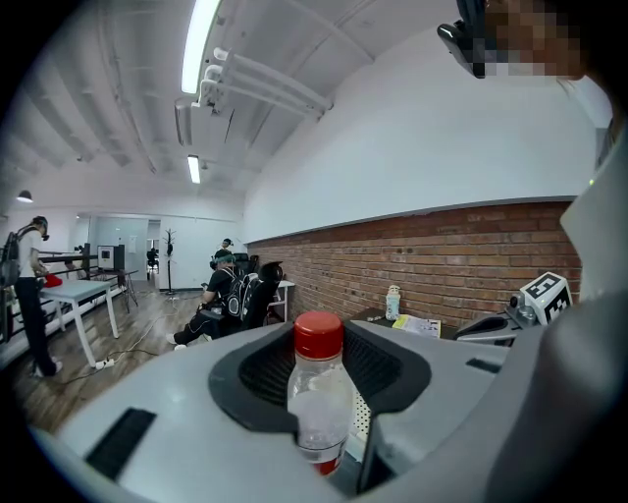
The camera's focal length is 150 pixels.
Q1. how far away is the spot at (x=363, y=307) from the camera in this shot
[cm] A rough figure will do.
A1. 115 cm

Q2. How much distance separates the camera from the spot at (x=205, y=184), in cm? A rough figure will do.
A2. 372 cm

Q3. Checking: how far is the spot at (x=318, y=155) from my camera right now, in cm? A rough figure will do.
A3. 148 cm

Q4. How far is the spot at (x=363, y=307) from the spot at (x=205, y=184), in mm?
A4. 5176 mm

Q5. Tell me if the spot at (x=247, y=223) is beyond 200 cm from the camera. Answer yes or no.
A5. yes

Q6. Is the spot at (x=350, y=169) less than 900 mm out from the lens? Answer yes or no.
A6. no

